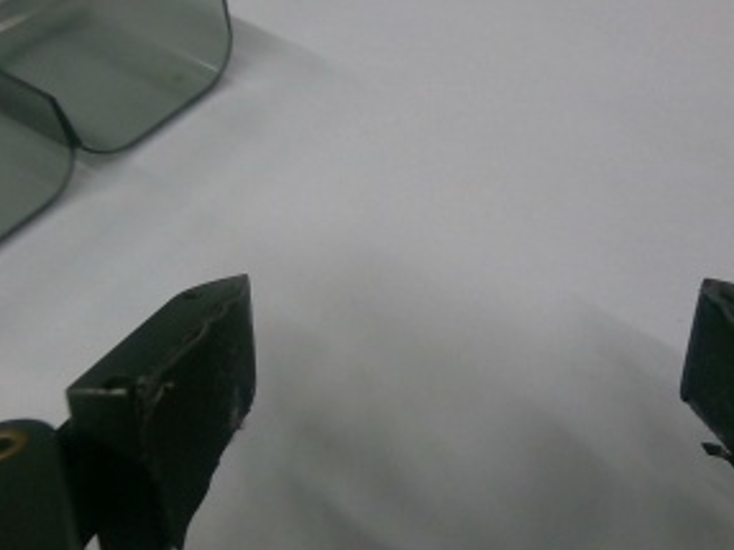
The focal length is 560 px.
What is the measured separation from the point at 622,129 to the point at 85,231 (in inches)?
6.36

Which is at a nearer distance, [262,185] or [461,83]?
[262,185]

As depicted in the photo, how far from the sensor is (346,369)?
0.410 feet

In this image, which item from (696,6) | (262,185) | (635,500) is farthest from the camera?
(696,6)

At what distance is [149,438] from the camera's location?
0.209 feet

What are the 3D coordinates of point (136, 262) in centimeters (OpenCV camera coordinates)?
(-5.6, -0.3, 14.2)

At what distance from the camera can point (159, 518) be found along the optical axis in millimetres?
66

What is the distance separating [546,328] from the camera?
13.1cm

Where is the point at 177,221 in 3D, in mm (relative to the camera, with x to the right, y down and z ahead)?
(-49, -14, 150)

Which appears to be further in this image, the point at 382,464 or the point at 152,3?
the point at 152,3

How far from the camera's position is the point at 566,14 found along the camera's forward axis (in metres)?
0.217

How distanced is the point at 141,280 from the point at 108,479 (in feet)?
0.266

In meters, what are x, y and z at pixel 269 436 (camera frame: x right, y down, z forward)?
(-0.020, 0.033, 0.117)

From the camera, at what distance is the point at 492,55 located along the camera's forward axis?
0.651 ft

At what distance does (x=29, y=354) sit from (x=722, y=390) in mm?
136

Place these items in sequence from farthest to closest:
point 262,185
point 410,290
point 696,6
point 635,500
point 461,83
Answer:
point 696,6 → point 461,83 → point 262,185 → point 410,290 → point 635,500

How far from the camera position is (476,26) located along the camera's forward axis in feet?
0.687

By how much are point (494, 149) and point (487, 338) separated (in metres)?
0.067

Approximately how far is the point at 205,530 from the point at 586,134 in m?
0.153

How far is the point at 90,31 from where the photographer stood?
19.6 centimetres

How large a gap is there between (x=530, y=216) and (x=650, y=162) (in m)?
0.048

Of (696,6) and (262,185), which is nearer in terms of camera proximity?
(262,185)

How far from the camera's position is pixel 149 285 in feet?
0.453
